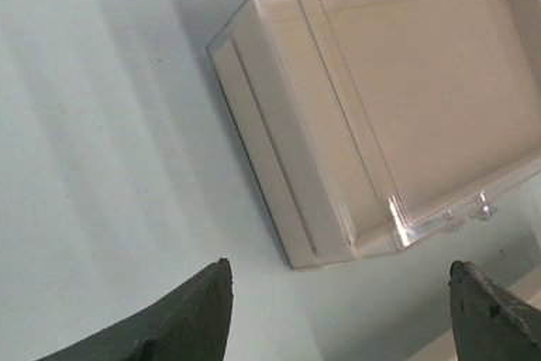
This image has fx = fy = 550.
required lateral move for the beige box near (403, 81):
Right
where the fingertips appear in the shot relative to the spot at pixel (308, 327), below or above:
Above
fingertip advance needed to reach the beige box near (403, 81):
19 cm
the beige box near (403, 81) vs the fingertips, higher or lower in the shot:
Higher
